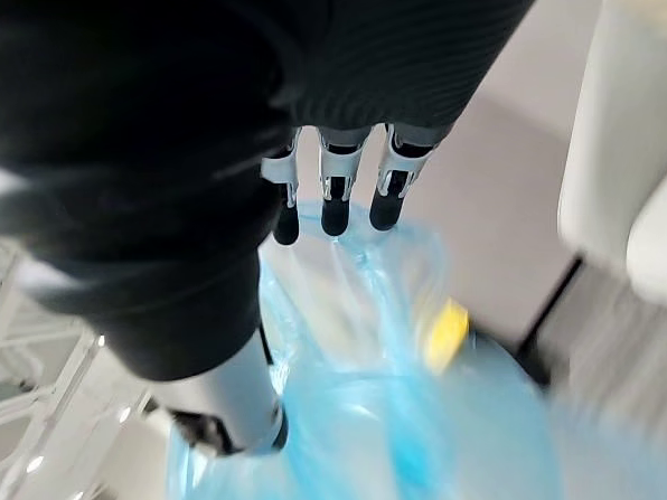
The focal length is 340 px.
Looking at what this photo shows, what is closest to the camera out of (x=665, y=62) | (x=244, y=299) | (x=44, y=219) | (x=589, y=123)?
(x=44, y=219)

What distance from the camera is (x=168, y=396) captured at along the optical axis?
0.065m

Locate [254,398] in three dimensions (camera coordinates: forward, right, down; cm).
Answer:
(7.6, -1.8, 3.5)

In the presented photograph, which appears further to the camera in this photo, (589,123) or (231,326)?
(589,123)

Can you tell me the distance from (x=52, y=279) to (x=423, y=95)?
7.6 centimetres

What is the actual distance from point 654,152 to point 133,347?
1.024 metres

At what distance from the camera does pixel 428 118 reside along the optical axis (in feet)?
0.271

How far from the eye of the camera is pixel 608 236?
2.552 feet

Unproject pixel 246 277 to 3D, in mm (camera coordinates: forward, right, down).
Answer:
(61, -16, 5)

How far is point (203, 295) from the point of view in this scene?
5.5cm

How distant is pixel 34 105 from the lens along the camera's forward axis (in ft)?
0.122

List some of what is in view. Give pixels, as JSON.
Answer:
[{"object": "bag", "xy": [381, 431]}]

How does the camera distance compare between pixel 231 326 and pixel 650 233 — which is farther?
pixel 650 233

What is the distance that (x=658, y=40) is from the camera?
2.050 ft

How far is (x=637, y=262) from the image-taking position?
669 mm

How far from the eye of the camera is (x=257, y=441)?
7.9cm

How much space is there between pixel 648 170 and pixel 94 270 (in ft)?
3.339
